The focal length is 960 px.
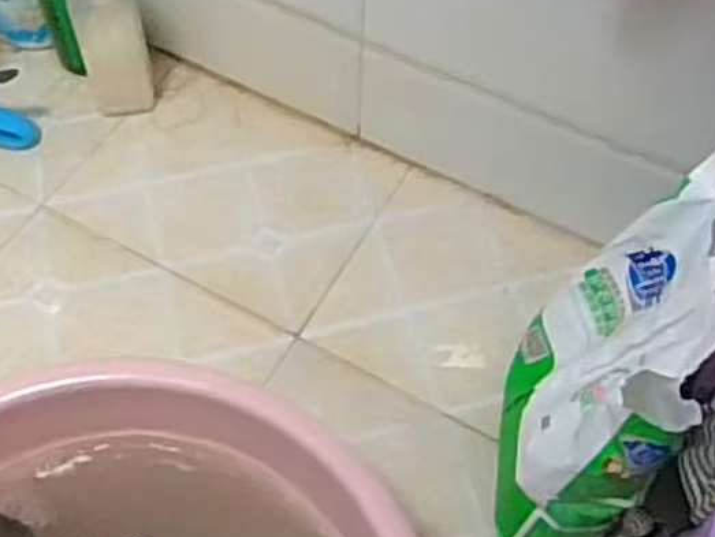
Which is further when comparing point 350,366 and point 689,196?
point 350,366

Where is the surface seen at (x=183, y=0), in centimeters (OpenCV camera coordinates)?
(-18.5, -28.5, 100.2)

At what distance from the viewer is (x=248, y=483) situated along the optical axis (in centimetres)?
69.1

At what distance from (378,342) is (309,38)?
31.4 centimetres

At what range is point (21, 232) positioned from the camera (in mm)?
951

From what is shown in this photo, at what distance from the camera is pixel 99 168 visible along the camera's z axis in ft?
3.27

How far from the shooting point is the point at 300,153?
1020 millimetres

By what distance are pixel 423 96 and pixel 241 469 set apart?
0.42 m

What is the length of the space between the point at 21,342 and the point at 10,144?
0.24 meters

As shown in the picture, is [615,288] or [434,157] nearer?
[615,288]

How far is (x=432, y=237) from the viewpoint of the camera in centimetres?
94.5

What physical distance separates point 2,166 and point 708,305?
72.0 cm

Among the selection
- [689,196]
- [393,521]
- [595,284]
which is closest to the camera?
[393,521]

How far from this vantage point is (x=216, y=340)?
89.3 centimetres

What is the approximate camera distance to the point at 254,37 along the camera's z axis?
997 mm

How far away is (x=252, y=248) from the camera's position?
946mm

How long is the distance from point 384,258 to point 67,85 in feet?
1.37

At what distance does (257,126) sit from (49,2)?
0.824 ft

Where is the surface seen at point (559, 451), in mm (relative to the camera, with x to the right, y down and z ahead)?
(143, 127, 693)

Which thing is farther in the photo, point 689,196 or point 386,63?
point 386,63

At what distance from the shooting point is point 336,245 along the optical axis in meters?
0.95

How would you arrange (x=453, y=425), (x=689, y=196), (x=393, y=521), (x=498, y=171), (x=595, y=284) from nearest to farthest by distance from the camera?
(x=393, y=521) → (x=689, y=196) → (x=595, y=284) → (x=453, y=425) → (x=498, y=171)

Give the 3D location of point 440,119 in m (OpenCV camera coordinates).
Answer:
(0.083, -0.149, 0.948)
